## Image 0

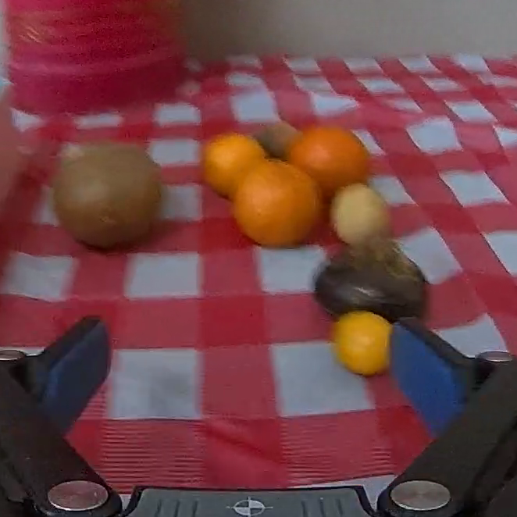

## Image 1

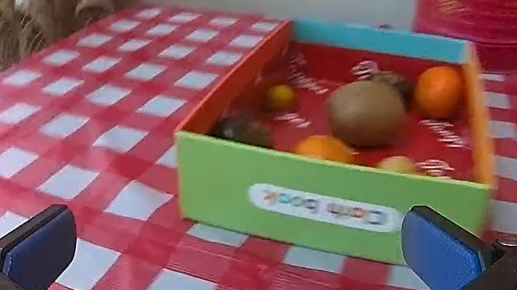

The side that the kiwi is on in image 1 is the right.
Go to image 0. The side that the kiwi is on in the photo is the left.
